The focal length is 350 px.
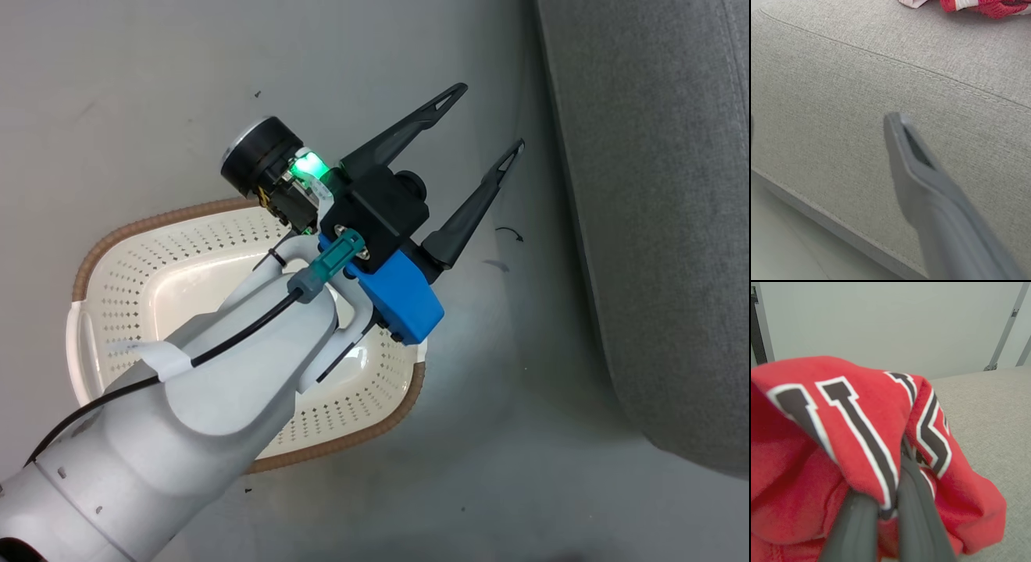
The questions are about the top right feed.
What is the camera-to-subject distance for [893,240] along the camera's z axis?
0.393 metres

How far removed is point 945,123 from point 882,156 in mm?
70

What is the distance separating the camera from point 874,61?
31.3 cm

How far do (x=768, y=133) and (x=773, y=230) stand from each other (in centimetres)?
20.5

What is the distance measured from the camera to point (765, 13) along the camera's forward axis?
0.364 metres

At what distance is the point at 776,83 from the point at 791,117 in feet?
0.131

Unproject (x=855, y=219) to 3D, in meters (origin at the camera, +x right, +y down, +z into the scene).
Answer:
(-0.041, 0.090, 0.404)

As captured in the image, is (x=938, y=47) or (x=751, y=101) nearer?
(x=938, y=47)

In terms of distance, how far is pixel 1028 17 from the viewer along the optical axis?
342 mm

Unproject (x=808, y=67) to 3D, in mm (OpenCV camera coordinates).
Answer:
(-82, -73, 333)

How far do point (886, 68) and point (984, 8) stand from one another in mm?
105

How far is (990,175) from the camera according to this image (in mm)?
296

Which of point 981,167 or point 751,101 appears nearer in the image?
point 981,167

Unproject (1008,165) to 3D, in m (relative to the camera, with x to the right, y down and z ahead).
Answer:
(0.089, 0.019, 0.288)

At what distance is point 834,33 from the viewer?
1.085ft

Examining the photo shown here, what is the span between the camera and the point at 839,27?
33.3 cm

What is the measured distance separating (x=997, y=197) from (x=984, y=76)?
0.323 ft

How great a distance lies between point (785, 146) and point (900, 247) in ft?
0.559

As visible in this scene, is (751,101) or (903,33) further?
(751,101)

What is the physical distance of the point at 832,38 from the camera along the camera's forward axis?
32.8 centimetres

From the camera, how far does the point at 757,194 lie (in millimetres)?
573
